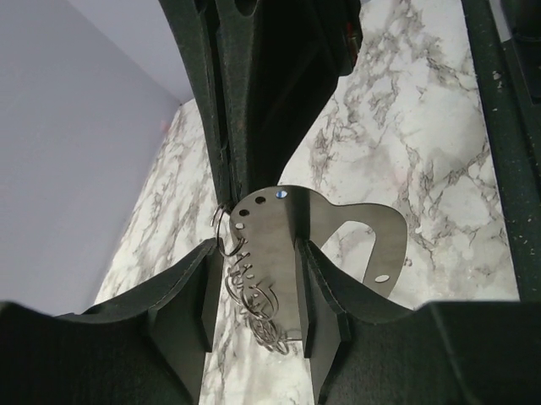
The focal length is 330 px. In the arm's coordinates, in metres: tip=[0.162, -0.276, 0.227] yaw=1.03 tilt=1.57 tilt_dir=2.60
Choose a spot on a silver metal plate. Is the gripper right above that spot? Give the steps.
Silver metal plate: pixel (275, 215)
Going straight down, the gripper lands at: (260, 250)
Offset right in the picture: about 0.015 m
Offset up in the picture: about 0.008 m
Picture right, in the arm's axes = (cos(yaw), sin(yaw)) = (cos(1.03), sin(1.03)) = (0.515, 0.857)
Picture up, in the arm's axes = (-sin(yaw), cos(yaw)) = (-0.857, 0.515)
Move = offset right * picture right + offset up * picture up = 0.015 * (0.515, 0.857) + 0.008 * (-0.857, 0.515) = (0.001, 0.017) m
New position = tip + move = (0.162, -0.276) + (0.001, 0.017) = (0.163, -0.259) m
Length of the move = sqrt(0.001^2 + 0.017^2) = 0.017 m
Lined up (within 0.02 m)? 0.017 < 0.02, so yes
